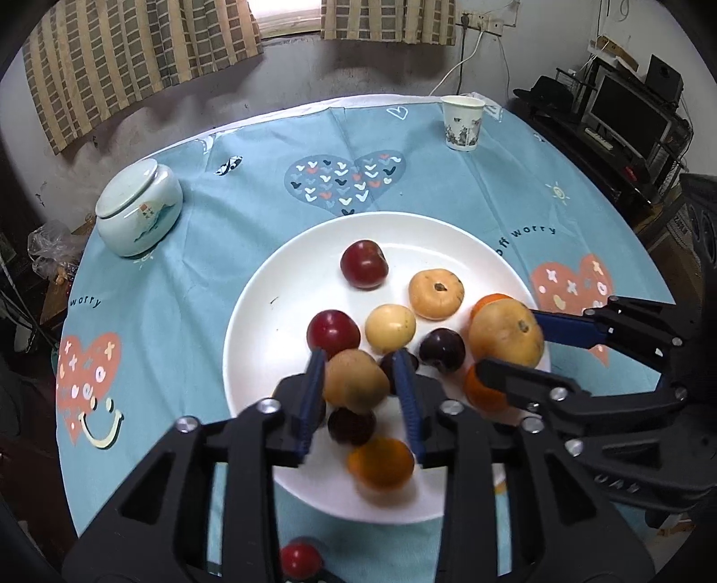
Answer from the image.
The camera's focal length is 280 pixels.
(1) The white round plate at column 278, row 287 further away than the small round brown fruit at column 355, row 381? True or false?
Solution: True
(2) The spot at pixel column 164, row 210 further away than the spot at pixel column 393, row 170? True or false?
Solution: False
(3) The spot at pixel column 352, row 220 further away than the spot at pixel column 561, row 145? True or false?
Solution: False
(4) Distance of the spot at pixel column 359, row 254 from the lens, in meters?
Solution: 0.220 meters
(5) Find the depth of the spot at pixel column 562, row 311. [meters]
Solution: 0.230 meters
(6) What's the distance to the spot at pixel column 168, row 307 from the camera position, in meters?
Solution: 0.234 meters
